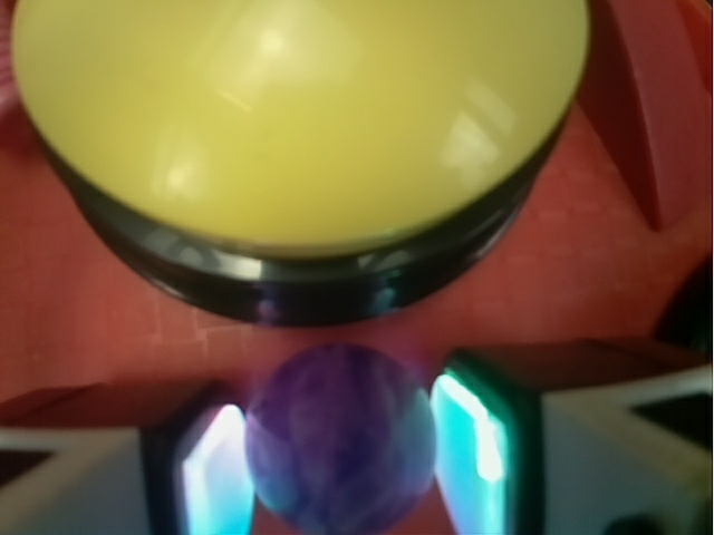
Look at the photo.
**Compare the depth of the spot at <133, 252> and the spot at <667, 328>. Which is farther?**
The spot at <667, 328>

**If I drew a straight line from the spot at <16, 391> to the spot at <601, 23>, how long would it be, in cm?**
About 13.0 cm

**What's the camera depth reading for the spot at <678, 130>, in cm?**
About 6.8 cm

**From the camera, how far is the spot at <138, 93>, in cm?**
About 3.3 cm

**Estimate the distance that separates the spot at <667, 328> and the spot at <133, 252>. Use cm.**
About 10.0 cm

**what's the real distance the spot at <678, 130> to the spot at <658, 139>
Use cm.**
About 0.8 cm

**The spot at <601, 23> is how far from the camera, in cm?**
About 6.2 cm

